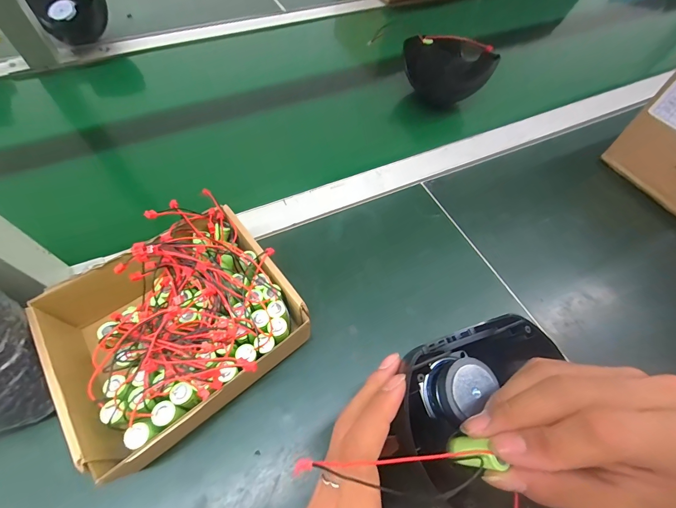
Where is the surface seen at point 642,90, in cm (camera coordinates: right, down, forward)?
(35.8, -19.3, 38.1)

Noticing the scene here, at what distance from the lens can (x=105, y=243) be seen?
0.746 metres

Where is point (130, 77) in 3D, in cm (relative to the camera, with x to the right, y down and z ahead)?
(-38.9, -33.0, 60.8)

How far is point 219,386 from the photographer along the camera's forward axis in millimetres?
213

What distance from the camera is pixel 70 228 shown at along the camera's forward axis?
27.29 inches

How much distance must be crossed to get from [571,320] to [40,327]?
1.440 ft

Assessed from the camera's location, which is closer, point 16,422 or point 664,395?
point 664,395

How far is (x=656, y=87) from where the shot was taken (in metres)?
0.365

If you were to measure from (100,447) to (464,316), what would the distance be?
0.293m

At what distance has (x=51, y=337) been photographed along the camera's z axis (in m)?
0.232

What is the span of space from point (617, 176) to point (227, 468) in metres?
0.536

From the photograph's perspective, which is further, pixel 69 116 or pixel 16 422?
pixel 69 116

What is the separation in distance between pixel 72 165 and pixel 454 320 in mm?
781

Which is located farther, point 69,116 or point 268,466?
point 69,116

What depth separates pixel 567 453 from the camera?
142 millimetres

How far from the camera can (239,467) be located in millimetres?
235

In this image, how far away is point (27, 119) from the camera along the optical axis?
57.4 centimetres

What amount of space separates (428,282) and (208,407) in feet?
0.722

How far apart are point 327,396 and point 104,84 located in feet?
2.194

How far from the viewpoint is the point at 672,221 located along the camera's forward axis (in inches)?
14.86

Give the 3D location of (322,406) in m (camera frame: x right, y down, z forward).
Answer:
(-0.012, 0.122, 0.259)

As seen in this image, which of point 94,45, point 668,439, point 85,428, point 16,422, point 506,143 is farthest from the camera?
point 94,45

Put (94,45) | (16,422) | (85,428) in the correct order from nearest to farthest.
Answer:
(85,428) < (16,422) < (94,45)
